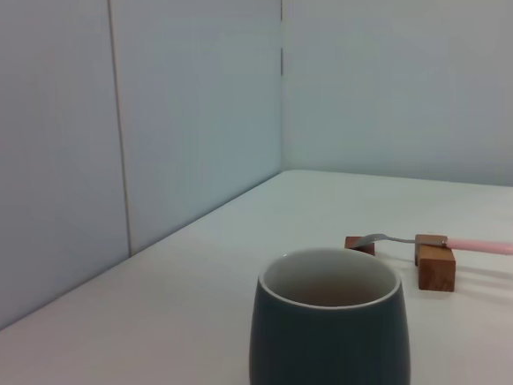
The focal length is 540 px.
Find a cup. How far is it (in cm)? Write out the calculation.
Pixel: (329, 333)
Endpoints: (252, 316), (406, 316)
Size in pixels = 406 - 252 = 154 px
Actual size ≈ 8.0 cm
Depth = focal length * actual size / size in pixels = 540 * 8.0 / 154 = 28.1 cm
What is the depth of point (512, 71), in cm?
74.7
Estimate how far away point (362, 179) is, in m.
0.829
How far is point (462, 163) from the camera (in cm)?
80.5
